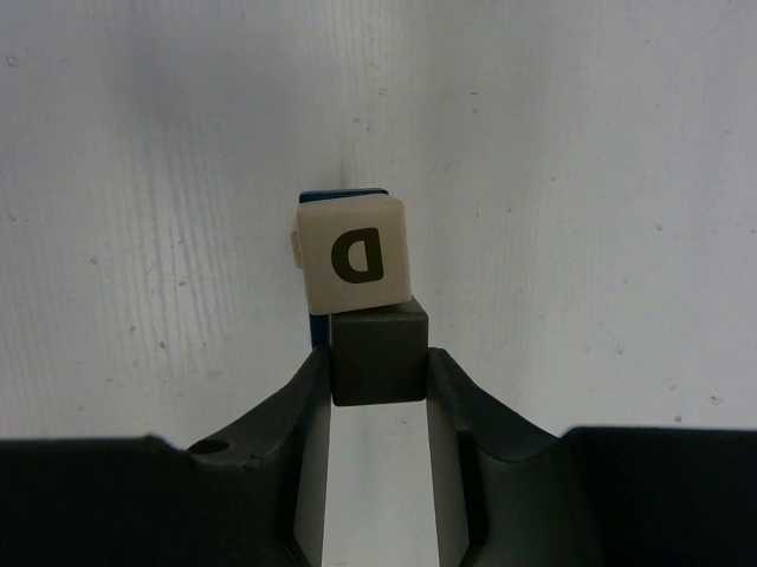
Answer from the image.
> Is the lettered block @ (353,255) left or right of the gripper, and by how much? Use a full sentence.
The side offset from the fingertips to the lettered block @ (353,255) works out to 8 millimetres to the left.
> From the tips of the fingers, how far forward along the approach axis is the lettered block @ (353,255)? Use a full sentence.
The forward offset of the lettered block @ (353,255) from the gripper's fingertips along the gripper's axis is 9 millimetres.
